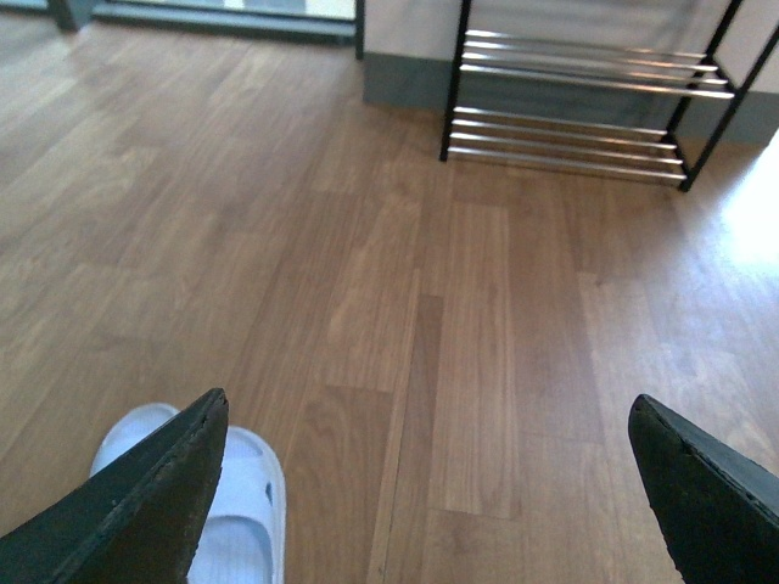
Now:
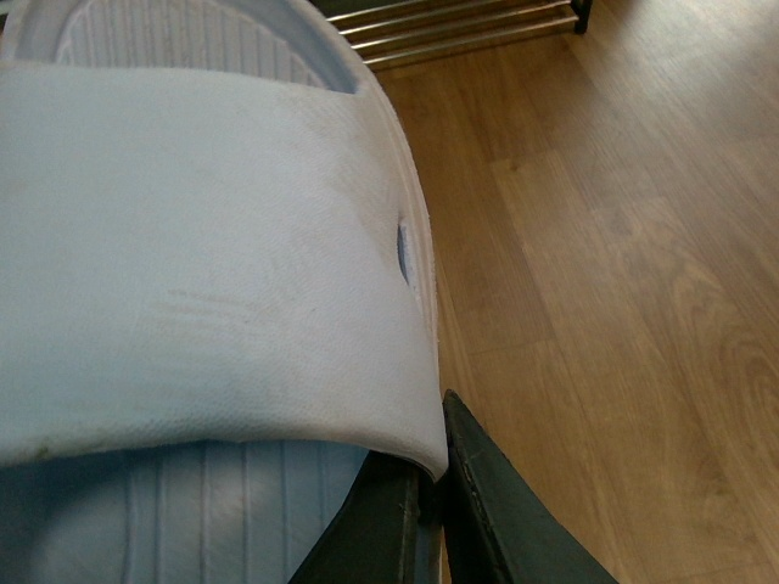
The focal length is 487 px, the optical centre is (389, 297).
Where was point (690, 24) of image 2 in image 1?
out of view
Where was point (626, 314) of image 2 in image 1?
hidden
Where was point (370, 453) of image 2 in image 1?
on the gripper
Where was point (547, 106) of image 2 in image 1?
[640, 241]
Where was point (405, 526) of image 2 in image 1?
on the gripper
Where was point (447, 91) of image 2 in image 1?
[553, 201]
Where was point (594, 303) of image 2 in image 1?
hidden
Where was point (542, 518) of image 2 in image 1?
on the gripper
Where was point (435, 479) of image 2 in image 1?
on the gripper
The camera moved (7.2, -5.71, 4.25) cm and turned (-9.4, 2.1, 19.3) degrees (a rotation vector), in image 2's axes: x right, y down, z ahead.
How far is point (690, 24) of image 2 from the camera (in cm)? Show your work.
In image 1: out of view, so can't triangulate
Depth by eye ≈ 81.1 cm
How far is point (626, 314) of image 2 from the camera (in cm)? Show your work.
In image 1: hidden, so can't triangulate
Depth by eye ≈ 56.2 cm
